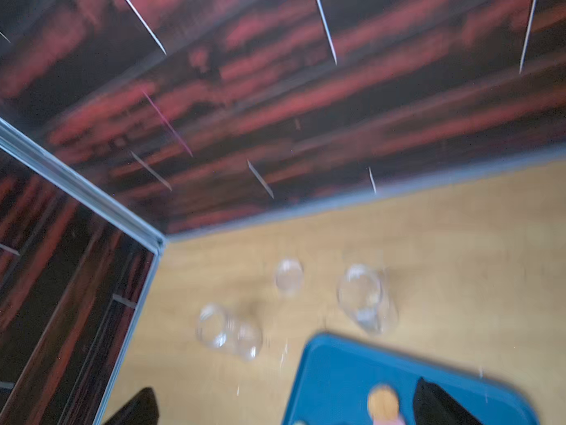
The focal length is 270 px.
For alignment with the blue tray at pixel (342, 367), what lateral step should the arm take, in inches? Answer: 3.6 in right
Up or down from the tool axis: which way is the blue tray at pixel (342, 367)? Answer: down
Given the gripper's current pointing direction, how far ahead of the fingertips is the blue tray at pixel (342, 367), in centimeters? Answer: 25.0 cm
